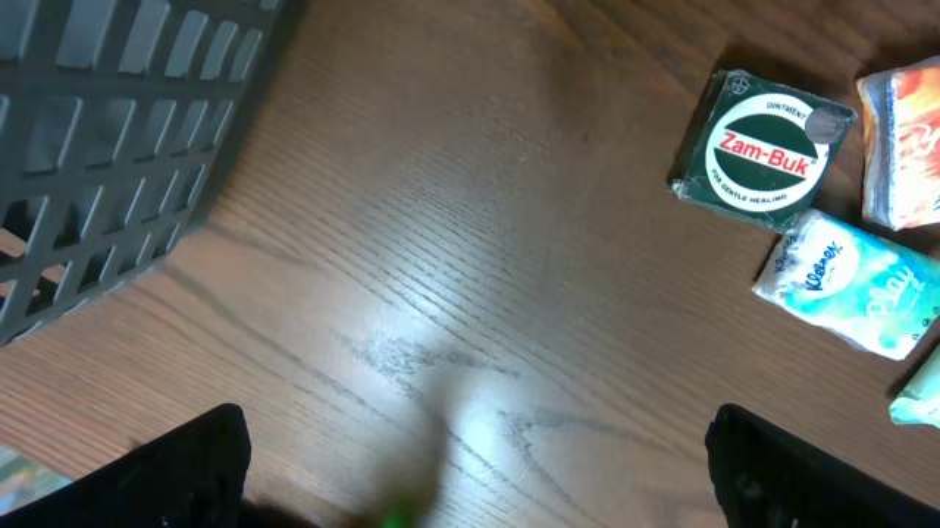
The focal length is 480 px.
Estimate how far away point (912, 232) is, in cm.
25.0
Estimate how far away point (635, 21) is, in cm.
24.3
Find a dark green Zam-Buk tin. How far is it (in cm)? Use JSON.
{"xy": [755, 163], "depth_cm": 23.0}
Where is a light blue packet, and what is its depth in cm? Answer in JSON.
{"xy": [849, 280], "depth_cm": 23.3}
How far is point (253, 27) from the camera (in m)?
0.213
